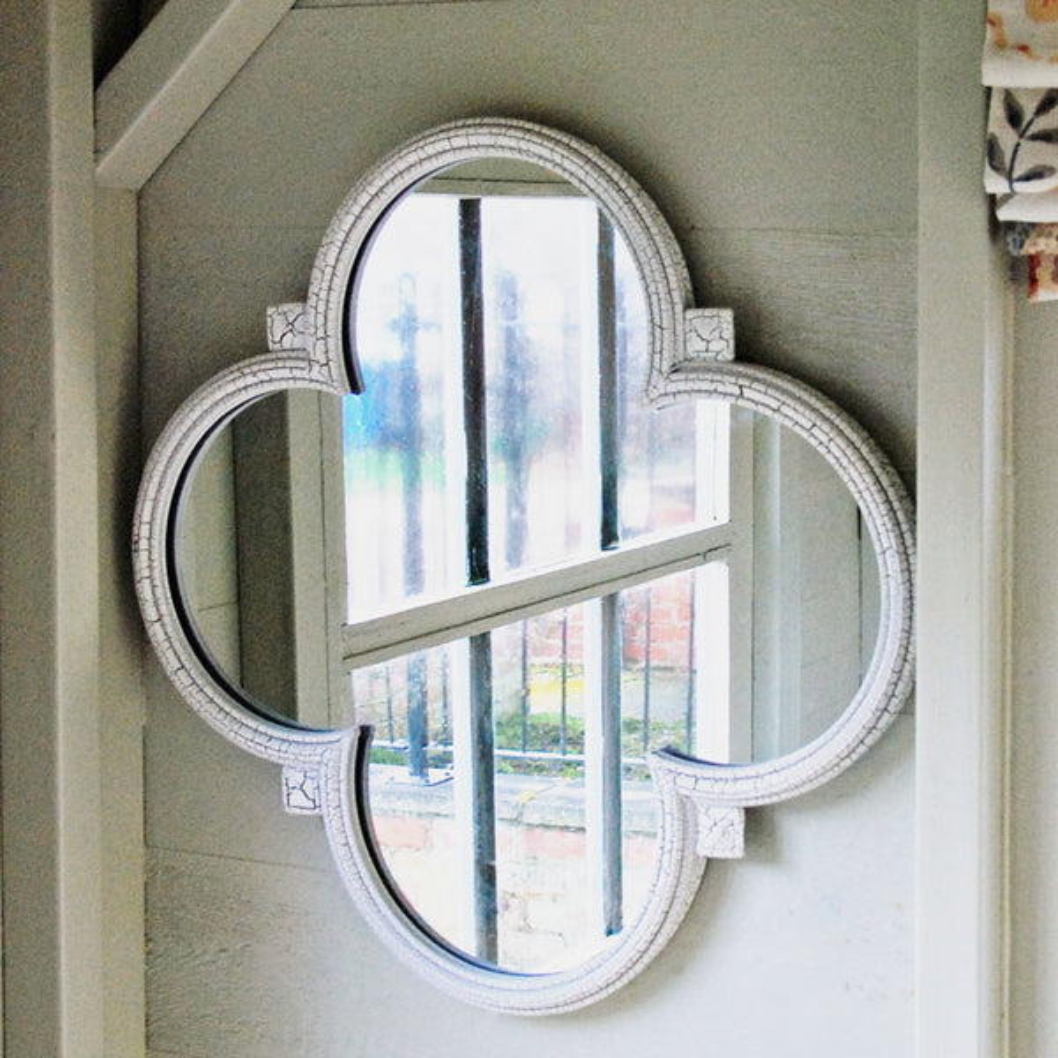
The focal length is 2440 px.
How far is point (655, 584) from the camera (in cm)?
211.0
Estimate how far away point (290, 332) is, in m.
2.191
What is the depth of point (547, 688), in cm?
215.9
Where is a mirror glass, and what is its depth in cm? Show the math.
Position in the image: (521, 568)
Edges: (408, 194), (626, 921)
Apparent size = √((626 - 408)² + (921 - 194)²) = 759 px
True size ≈ 67.0 cm
Distance = focal length · true size / apparent size = 2440 · 67.0 / 759 = 215.4 cm
